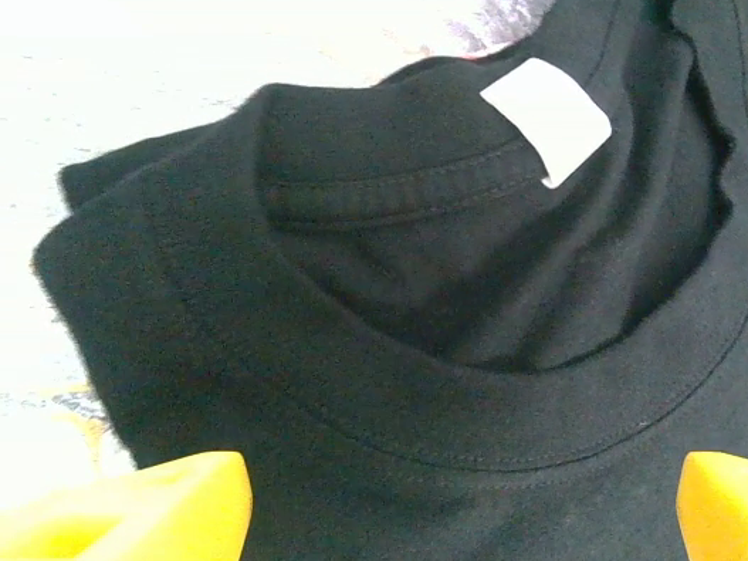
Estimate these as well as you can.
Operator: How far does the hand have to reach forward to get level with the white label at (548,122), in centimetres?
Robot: Around 6.9 centimetres forward.
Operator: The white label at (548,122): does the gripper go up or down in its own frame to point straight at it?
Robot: Shift up.
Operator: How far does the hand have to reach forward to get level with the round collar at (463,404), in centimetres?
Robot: Around 4.3 centimetres forward.
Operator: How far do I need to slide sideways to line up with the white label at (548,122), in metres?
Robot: I'd say 0.020 metres right.
